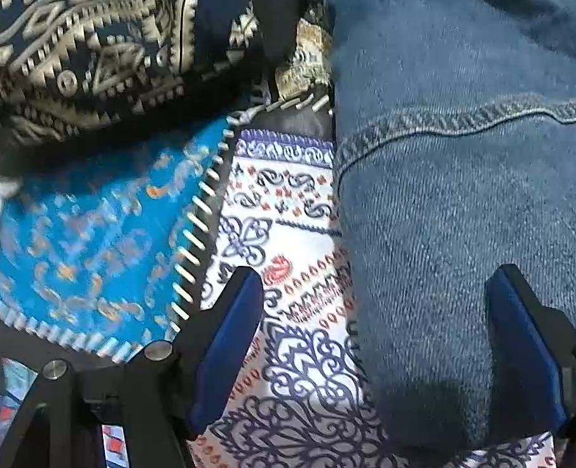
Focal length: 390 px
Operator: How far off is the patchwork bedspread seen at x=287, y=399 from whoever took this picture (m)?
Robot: ~0.148m
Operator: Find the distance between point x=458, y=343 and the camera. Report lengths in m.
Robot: ~0.102m
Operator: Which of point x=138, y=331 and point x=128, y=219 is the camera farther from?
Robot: point x=128, y=219
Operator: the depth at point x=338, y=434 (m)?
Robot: ~0.140m
